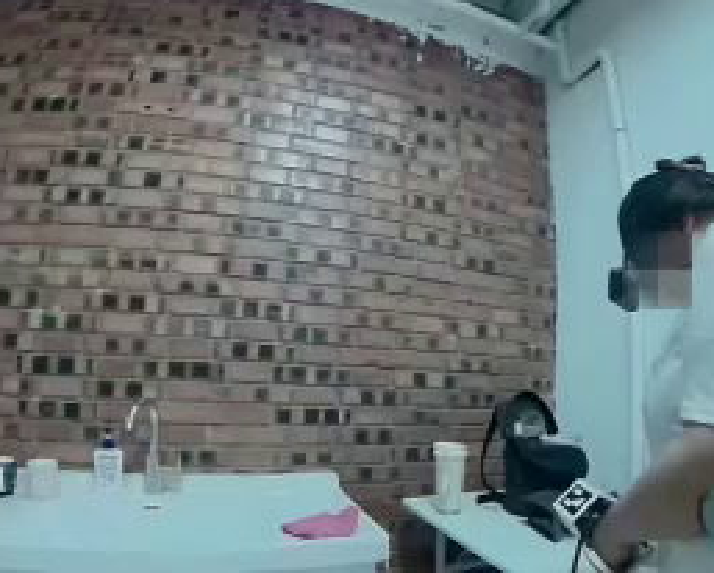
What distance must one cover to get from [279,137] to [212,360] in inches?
28.26

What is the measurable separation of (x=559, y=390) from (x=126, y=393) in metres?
1.474

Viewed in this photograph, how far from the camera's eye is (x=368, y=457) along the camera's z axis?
4.008 ft

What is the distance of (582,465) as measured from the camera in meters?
0.911

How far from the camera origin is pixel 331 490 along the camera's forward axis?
1.081 meters

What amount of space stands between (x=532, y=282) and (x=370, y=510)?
40.60 inches

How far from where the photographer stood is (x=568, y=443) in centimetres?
95.2

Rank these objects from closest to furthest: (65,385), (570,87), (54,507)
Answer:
(54,507)
(65,385)
(570,87)

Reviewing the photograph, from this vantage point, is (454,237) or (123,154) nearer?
(123,154)

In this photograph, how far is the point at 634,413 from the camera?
1.091 m

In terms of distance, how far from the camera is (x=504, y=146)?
163.5 centimetres

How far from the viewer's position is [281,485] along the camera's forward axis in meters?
1.103

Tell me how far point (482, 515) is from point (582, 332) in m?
0.813

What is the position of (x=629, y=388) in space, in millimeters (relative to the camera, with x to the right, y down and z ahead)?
(884, 300, 1162)

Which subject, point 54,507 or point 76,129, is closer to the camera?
point 54,507

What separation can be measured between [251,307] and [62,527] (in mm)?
736

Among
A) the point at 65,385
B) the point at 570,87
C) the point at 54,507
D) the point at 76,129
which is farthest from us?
the point at 570,87

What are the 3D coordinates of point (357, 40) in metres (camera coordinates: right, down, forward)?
(-0.017, -0.917, 1.526)

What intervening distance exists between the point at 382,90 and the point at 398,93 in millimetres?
64

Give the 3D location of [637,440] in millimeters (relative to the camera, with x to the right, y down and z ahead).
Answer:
(872, 450, 1062)

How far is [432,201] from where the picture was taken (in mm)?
1474

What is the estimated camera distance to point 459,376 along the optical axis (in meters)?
1.368

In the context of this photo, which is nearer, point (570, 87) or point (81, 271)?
point (81, 271)
